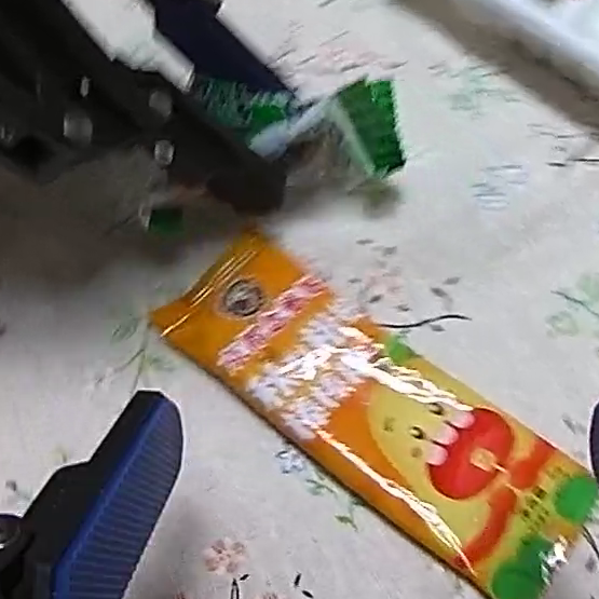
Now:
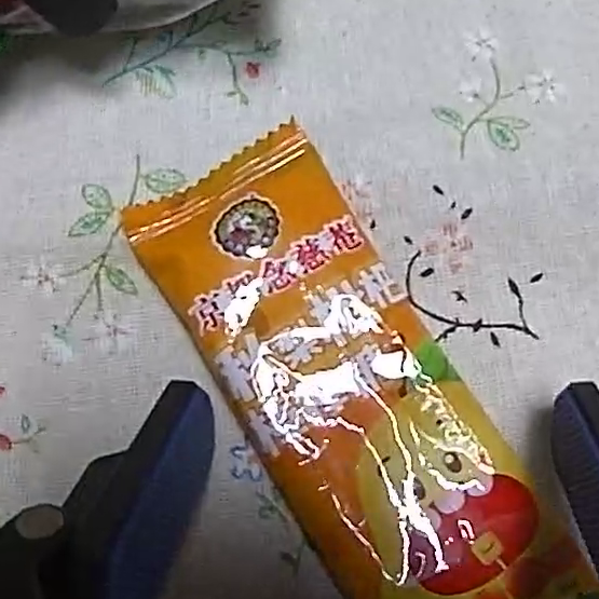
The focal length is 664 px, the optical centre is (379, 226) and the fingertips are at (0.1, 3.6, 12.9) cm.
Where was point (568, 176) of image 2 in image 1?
[452, 207]
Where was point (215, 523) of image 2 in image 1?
[279, 512]
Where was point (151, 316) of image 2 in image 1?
[190, 381]
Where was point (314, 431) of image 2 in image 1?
[333, 414]
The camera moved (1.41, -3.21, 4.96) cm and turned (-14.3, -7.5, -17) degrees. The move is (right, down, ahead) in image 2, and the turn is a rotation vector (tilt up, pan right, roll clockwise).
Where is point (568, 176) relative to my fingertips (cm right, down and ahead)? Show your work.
In image 1: (452, 207)
Lens distortion: small
Corrected for the turn = (452, 207) rotated by (14.3, 7.5, 17) degrees = (573, 74)
Shift in y = 74 - 176 = -102 px
Pixels from centre = 74 - 226 = -152 px
Depth = (focal length * move down - pixels from centre * move ahead) / shift = (664 * (-3.21) - (-152) * 4.96) / (-102) = (-2131.44 - (-753.92)) / (-102) = -1377.52 / (-102) = 13.5 cm
Right of the camera ≈ 4.0 cm
Down from the camera ≈ -1.0 cm
From the fingertips = (right, down, depth) - fingertips = (4.0, -1.0, 13.5) - (0.1, 3.6, 12.9) = (3.9, -4.6, 0.6) cm
Would the fingertips close on that exact spot? no
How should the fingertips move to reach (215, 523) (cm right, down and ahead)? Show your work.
In image 1: (279, 512)
Lens distortion: large, but it mostly cancels out here
Corrected for the turn = (279, 512) rotated by (14.3, 7.5, 17) degrees = (320, 305)
Shift in y = 305 - 523 = -218 px
Pixels from centre = 305 - 226 = 79 px
Depth = (focal length * move down - pixels from centre * move ahead) / shift = (664 * (-3.21) - 79 * 4.96) / (-218) = (-2131.44 - 391.84) / (-218) = -2523.28 / (-218) = 11.6 cm
Right of the camera ≈ -3.2 cm
Down from the camera ≈ 5.7 cm
From the fingertips = (right, down, depth) - fingertips = (-3.2, 5.7, 11.6) - (0.1, 3.6, 12.9) = (-3.3, 2.1, -1.3) cm
Would the fingertips close on that exact spot? maybe
